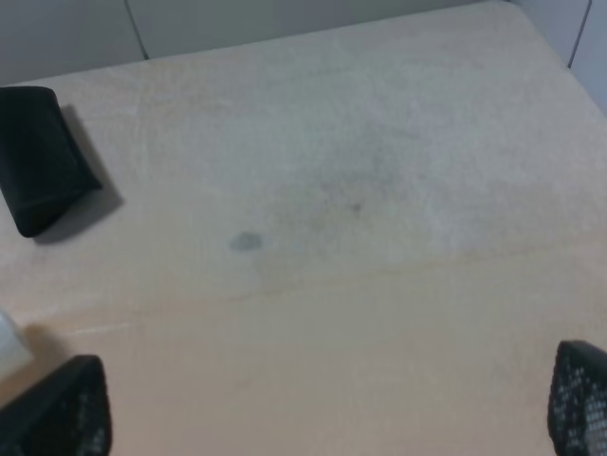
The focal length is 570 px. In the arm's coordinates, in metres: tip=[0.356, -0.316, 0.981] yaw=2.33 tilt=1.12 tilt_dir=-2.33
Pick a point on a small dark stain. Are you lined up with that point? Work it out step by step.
Small dark stain: at (245, 242)
Going straight down, the gripper lands: below the picture
Gap right in the picture ≈ -0.075 m
Gap up in the picture ≈ 0.245 m
Picture right, in the arm's axes = (cos(yaw), sin(yaw)) = (cos(2.33), sin(2.33)) = (-0.688, 0.725)
Picture up, in the arm's axes = (-sin(yaw), cos(yaw)) = (-0.725, -0.688)
Move = gap right · picture right + gap up · picture up = -0.075 · (-0.688, 0.725) + 0.245 · (-0.725, -0.688) = (-0.126, -0.223) m
Goal = tip + move = (0.356, -0.316) + (-0.126, -0.223) = (0.230, -0.539) m
Distance to move = √((-0.126)² + (-0.223)²) = 0.256 m
Lined up (within 0.02 m)? 0.256 ≥ 0.02, so no
